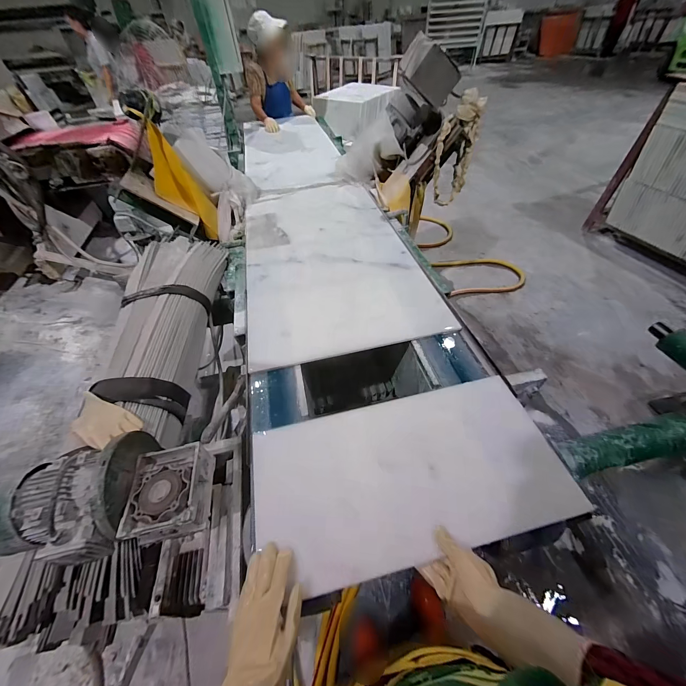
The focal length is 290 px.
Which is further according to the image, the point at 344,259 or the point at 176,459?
the point at 344,259

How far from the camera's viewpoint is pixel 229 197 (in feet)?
4.466

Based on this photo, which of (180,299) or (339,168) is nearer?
(180,299)

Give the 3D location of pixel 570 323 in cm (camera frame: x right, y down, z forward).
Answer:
(141.5, -11.9, 180.7)

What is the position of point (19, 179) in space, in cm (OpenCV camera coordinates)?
(-206.5, -104.3, 185.4)

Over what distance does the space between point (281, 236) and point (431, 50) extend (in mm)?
889

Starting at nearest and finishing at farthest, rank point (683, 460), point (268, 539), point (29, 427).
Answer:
point (268, 539) → point (683, 460) → point (29, 427)

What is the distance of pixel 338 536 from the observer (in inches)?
20.19

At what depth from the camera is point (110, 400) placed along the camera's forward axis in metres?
0.796

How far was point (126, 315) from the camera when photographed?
99.5 cm

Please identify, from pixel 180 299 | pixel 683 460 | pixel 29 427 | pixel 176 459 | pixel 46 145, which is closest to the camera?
pixel 176 459

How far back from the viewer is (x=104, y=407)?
2.516 ft

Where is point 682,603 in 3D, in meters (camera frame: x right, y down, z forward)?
(1.150, 0.884, 0.984)

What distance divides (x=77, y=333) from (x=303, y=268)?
178.6 centimetres

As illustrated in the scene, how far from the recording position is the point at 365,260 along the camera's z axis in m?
1.056

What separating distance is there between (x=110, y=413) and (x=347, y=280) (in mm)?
791

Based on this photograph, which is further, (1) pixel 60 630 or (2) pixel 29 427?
(2) pixel 29 427

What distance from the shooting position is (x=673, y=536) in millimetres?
1087

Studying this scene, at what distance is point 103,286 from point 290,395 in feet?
7.555

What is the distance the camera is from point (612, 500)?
118.5 cm

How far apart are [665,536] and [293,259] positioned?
1.746 meters

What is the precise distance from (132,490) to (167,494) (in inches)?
2.73

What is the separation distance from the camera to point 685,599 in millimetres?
993
